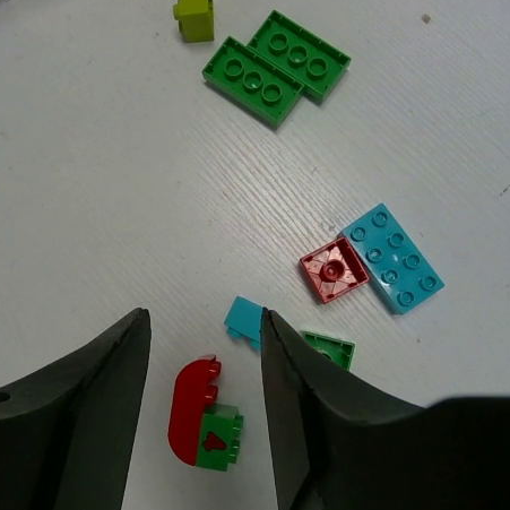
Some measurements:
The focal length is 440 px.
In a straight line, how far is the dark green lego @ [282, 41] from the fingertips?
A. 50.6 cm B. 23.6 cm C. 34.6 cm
B.
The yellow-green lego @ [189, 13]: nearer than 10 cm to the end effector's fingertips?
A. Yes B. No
B.
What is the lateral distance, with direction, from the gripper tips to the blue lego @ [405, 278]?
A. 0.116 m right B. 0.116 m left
A.
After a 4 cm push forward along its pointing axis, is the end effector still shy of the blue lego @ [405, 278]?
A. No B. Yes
B.
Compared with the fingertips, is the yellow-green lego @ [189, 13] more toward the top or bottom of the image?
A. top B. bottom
A.
